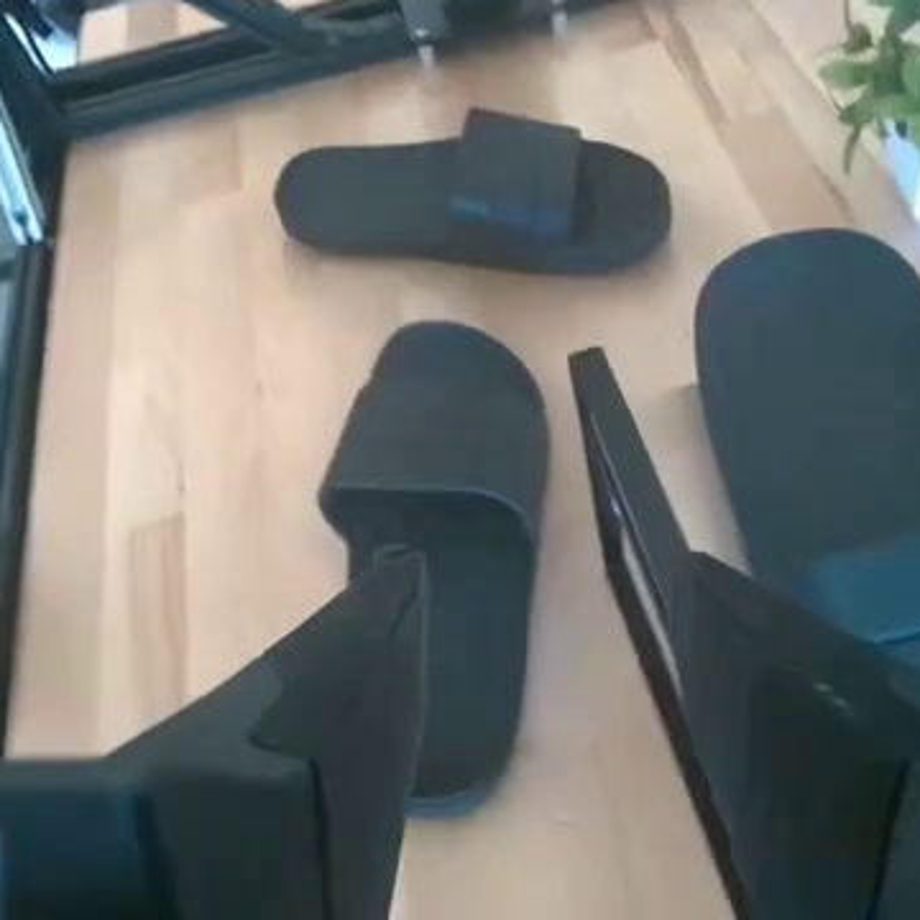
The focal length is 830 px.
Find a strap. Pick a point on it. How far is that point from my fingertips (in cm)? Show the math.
Where the fingertips would meet: at (560, 600), depth: about 10.9 cm
Strap: at (517, 152), depth: about 51.8 cm
Ahead = object depth - fingertip depth = 51.8 - 10.9 = 40.9 cm
Right of the fingertips: about 1.3 cm
Down from the fingertips: about -21.1 cm
Total distance = sqrt(ahead^2 + right^2 + down^2) = sqrt(40.9^2 + 1.3^2 + (-21.1)^2) = 46.0 cm
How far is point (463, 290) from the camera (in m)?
0.52
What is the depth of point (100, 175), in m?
0.64
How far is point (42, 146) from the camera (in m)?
0.65
